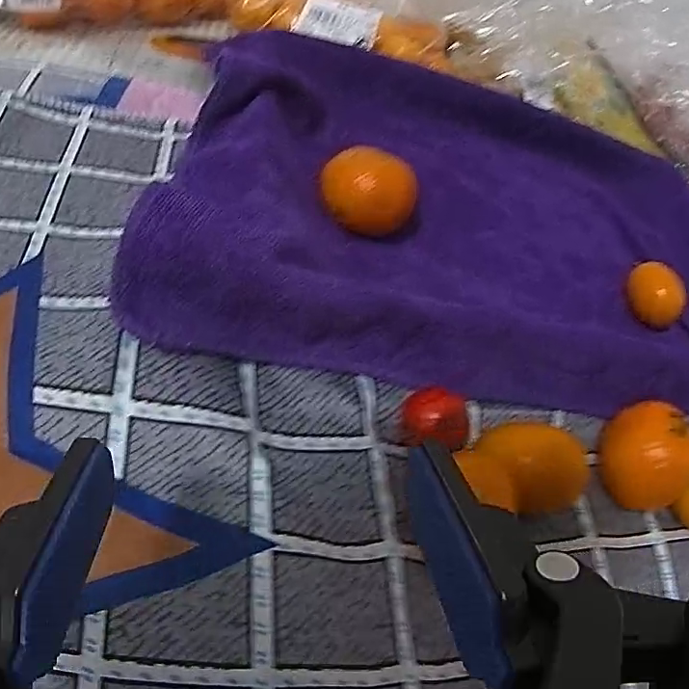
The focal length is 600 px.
Trimming the image from the top edge downward, which of the larger orange @ (651, 445) or the small orange @ (367, 184) stays visible longer? -> the larger orange
Does moving the larger orange @ (651, 445) a short way to the right in the image take it farther from the small orange @ (367, 184)? -> yes
Which side of the larger orange @ (651, 445) is the inner side, facing the small orange @ (367, 184), in the image, right or left? -> left
